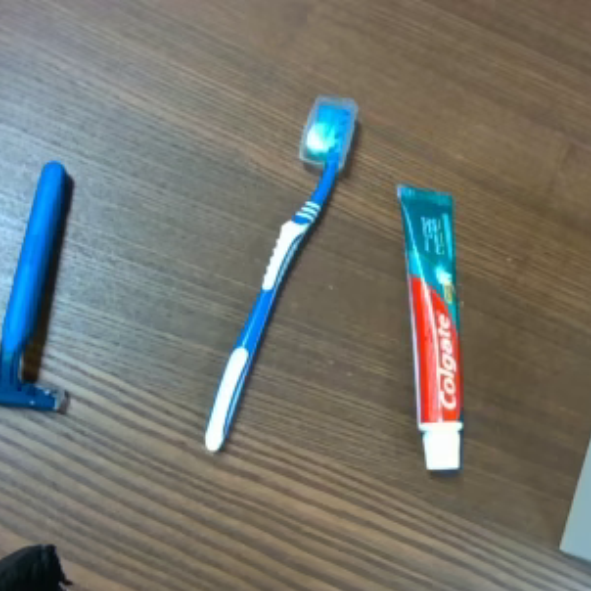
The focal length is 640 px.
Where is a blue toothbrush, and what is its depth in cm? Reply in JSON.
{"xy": [333, 116], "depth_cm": 32.0}
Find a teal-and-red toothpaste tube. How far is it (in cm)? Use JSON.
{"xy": [423, 204], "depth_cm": 32.7}
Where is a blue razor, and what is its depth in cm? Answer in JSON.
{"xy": [10, 392], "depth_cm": 27.3}
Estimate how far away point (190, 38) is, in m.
0.324
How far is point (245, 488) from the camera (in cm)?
29.9
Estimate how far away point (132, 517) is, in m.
0.287
